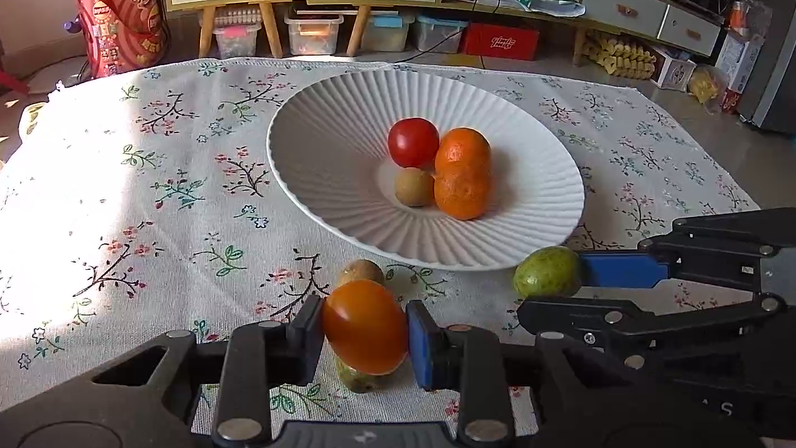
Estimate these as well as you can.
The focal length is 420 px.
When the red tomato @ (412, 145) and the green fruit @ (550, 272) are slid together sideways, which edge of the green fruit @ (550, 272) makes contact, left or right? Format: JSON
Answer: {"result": "left"}
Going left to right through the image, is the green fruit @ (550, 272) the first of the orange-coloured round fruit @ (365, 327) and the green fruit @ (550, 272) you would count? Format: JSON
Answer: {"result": "no"}
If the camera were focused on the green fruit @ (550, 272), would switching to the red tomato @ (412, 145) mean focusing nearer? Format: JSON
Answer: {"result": "no"}
